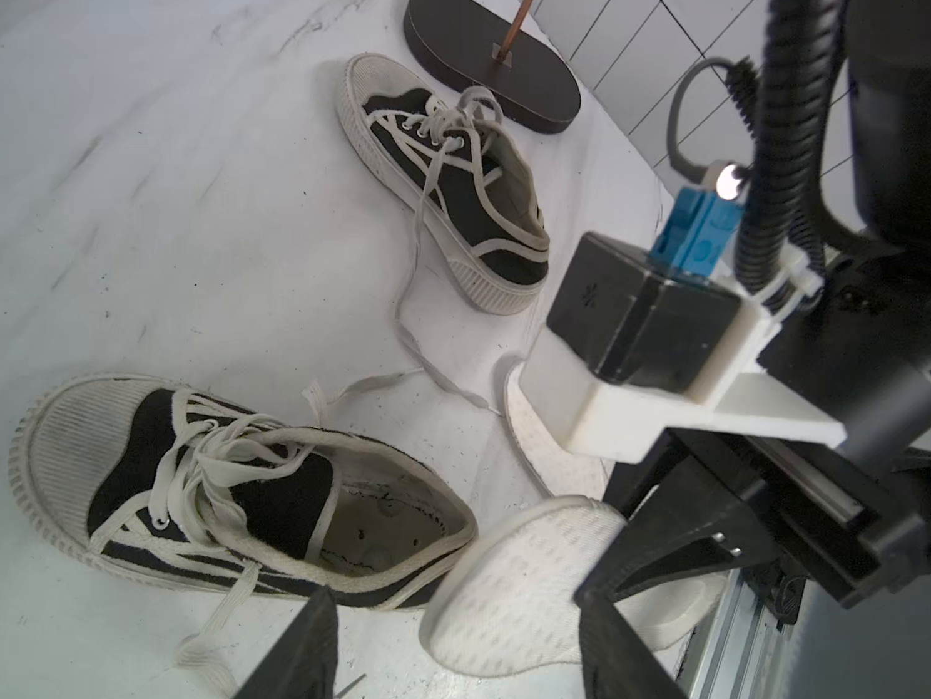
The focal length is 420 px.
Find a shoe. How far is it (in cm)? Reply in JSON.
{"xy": [443, 156], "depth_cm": 30.3}
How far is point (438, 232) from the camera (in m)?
0.351
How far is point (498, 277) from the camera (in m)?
0.334
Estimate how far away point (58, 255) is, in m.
0.250
